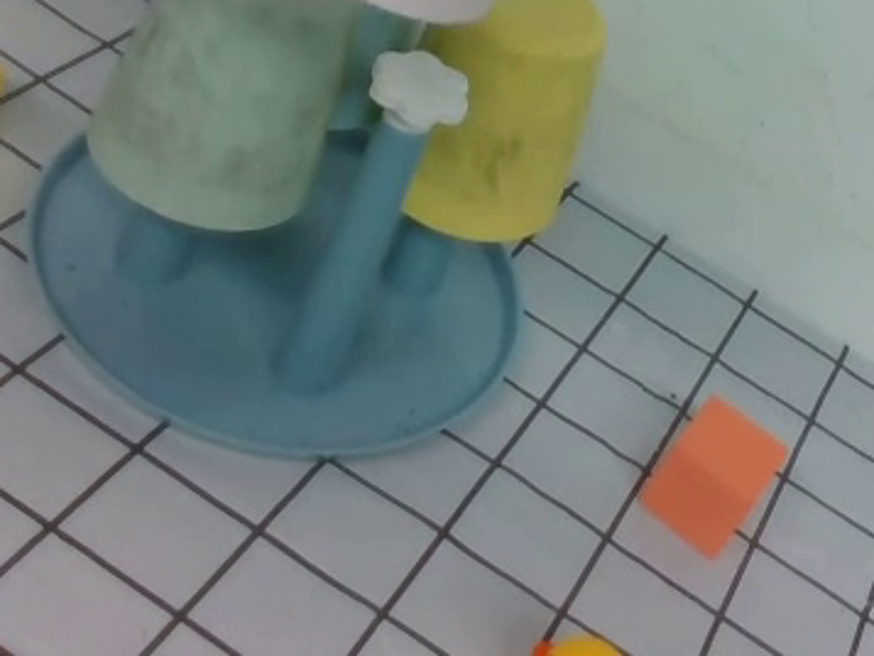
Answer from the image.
[request] Let me know the depth of the white flower cap. Report lengths in cm.
[reply] About 39.4 centimeters.
[request] What distance is the yellow cup from the camera at in cm?
[reply] About 44.4 centimeters.
[request] Looking at the picture, what's the actual width of the white flower cap in cm?
[reply] About 2.6 centimeters.
